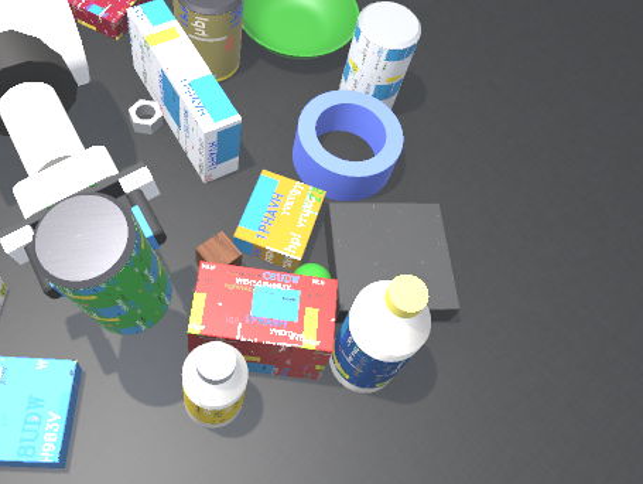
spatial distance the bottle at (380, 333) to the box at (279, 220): 191 millimetres
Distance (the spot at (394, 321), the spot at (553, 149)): 399 millimetres
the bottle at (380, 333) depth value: 504 millimetres
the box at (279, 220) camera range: 648 millimetres
